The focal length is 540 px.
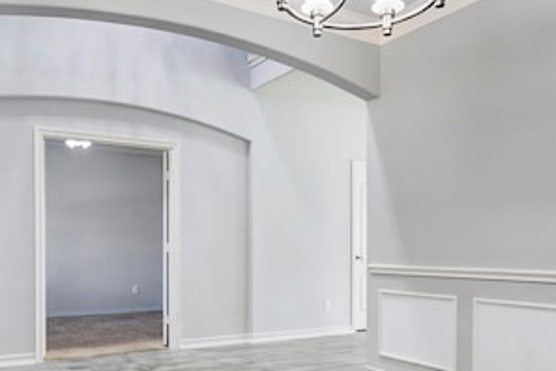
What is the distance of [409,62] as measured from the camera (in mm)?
3936

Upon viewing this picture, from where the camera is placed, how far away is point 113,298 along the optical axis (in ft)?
27.6

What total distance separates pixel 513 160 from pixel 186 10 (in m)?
2.13

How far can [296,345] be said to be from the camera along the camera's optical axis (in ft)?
18.1

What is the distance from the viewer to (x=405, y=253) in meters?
3.87

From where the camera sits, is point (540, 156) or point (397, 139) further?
point (397, 139)

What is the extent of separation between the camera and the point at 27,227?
476 centimetres

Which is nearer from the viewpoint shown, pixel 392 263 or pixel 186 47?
pixel 392 263

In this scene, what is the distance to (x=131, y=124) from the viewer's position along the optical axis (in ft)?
17.8

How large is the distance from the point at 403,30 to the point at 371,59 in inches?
11.2

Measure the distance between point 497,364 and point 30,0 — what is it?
3.32 meters

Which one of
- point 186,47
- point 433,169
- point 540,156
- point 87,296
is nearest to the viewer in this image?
point 540,156

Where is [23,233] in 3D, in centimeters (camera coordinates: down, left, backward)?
(44, 230, -474)

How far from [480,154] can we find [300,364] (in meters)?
2.36

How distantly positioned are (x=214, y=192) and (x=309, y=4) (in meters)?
3.64

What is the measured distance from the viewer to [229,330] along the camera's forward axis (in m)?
5.66

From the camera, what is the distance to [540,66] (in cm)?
317

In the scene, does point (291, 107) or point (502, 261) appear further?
point (291, 107)

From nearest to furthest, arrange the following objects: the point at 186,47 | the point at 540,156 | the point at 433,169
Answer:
the point at 540,156, the point at 433,169, the point at 186,47

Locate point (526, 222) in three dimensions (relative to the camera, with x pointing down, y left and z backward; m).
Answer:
(0.22, -1.42, -3.16)

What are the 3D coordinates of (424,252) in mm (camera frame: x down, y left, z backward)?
(474, -1001, -3740)

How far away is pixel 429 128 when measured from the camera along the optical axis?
3763 mm

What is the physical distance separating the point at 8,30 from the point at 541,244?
14.8ft
